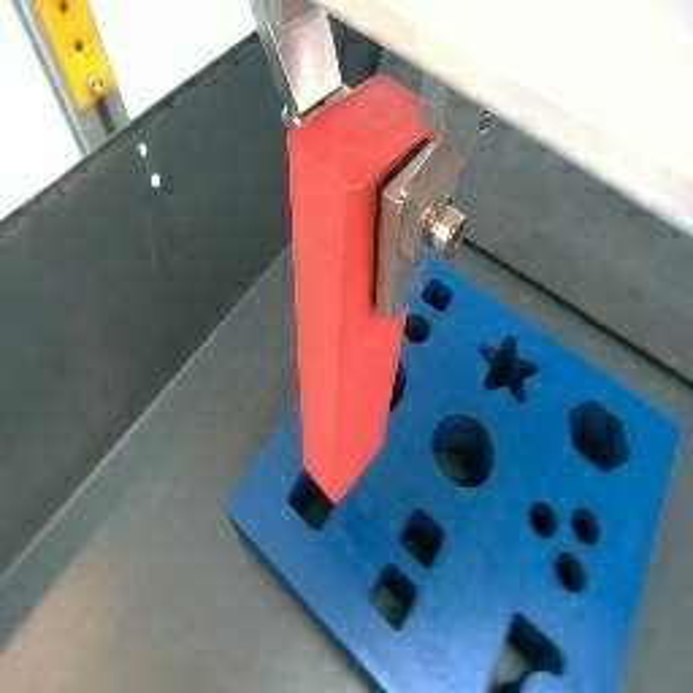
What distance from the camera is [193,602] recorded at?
0.962ft

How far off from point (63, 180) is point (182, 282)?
0.106m

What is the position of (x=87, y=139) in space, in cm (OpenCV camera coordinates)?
(-19.7, -12.2, 32.8)

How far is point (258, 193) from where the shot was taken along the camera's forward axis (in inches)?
15.69

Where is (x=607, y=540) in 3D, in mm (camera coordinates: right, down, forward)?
(169, 91, 262)

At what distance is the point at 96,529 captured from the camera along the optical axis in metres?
0.316

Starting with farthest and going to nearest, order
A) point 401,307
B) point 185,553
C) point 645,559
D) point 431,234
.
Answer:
point 185,553
point 645,559
point 401,307
point 431,234

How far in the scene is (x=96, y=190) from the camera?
0.290 meters

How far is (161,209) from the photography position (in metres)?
0.329

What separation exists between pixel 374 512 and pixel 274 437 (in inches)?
3.12

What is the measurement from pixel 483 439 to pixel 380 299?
203 millimetres

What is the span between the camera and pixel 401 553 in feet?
0.853

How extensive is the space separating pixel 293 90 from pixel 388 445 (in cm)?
21.0

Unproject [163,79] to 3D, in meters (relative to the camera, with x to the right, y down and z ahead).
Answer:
(-0.150, -0.171, 0.359)

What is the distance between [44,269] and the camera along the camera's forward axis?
0.277 meters

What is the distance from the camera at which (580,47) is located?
65 mm

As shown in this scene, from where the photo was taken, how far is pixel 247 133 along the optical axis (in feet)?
1.221

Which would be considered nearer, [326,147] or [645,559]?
[326,147]

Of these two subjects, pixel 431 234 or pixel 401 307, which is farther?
pixel 401 307

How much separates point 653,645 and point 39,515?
0.438 meters

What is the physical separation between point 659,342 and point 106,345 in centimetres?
46.4

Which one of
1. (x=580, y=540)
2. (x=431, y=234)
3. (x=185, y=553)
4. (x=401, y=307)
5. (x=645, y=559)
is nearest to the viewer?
(x=431, y=234)

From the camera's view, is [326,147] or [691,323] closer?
[326,147]
